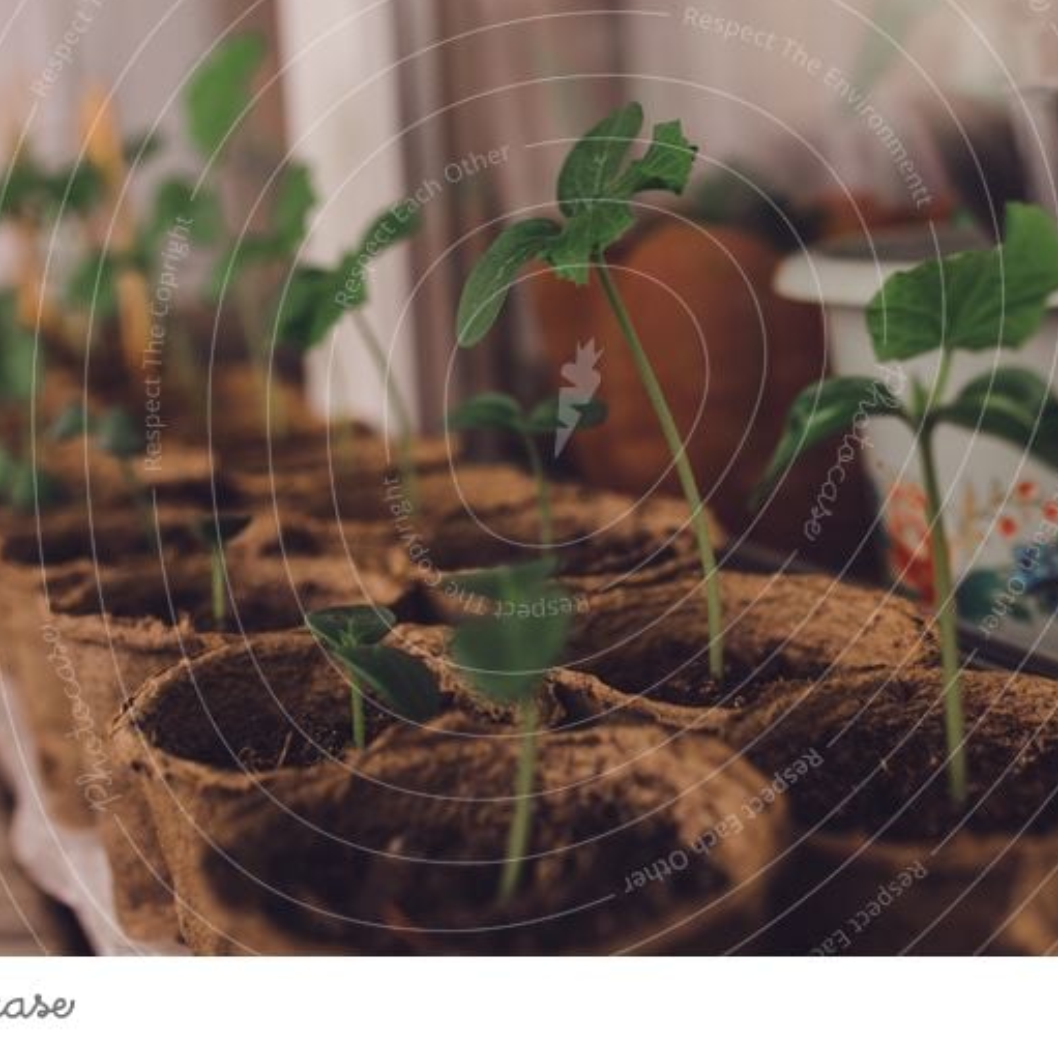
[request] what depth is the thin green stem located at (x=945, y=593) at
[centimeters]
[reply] 39.1 centimeters
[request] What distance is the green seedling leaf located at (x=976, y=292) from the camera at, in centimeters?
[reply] 38.0 centimeters
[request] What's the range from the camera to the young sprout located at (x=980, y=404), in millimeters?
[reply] 370 millimeters
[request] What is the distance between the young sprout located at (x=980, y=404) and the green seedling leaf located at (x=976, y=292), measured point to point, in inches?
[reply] 0.8 inches
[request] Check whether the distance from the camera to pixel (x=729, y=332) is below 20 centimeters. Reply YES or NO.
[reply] NO
